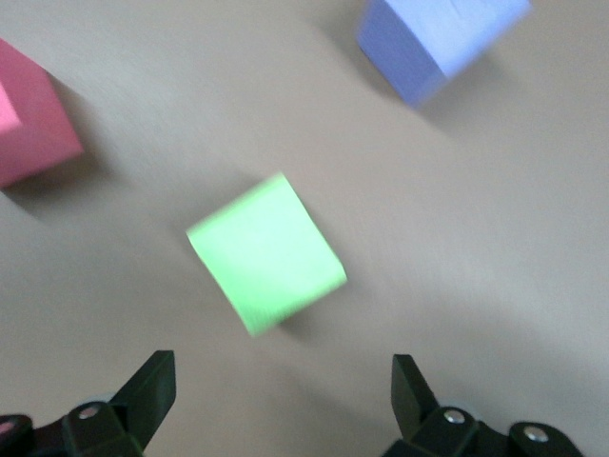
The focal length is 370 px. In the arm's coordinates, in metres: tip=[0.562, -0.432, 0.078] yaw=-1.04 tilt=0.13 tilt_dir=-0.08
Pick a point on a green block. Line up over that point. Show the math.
Green block: pixel (261, 245)
Going straight down, the gripper lands at: (283, 327)
Gap right in the picture ≈ -0.010 m
Gap up in the picture ≈ 0.057 m
Picture right, in the arm's axes = (cos(yaw), sin(yaw)) = (cos(-1.04), sin(-1.04)) = (0.506, -0.862)
Picture up, in the arm's axes = (-sin(yaw), cos(yaw)) = (0.862, 0.506)
Move = gap right · picture right + gap up · picture up = -0.010 · (0.506, -0.862) + 0.057 · (0.862, 0.506) = (0.044, 0.037) m
New position = tip + move = (0.562, -0.432) + (0.044, 0.037) = (0.606, -0.395) m
Length of the move = √(0.044² + 0.037²) = 0.057 m
Lined up before the move (within 0.02 m)? 0.057 ≥ 0.02, so no
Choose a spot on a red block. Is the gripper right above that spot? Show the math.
Red block: pixel (39, 138)
Going straight down, the gripper lands at: (283, 327)
Gap right in the picture ≈ -0.131 m
Gap up in the picture ≈ 0.116 m
Picture right, in the arm's axes = (cos(yaw), sin(yaw)) = (cos(-1.04), sin(-1.04)) = (0.506, -0.862)
Picture up, in the arm's axes = (-sin(yaw), cos(yaw)) = (0.862, 0.506)
Move = gap right · picture right + gap up · picture up = -0.131 · (0.506, -0.862) + 0.116 · (0.862, 0.506) = (0.034, 0.172) m
New position = tip + move = (0.562, -0.432) + (0.034, 0.172) = (0.596, -0.260) m
Length of the move = √(0.034² + 0.172²) = 0.175 m
Lined up (within 0.02 m)? 0.175 ≥ 0.02, so no
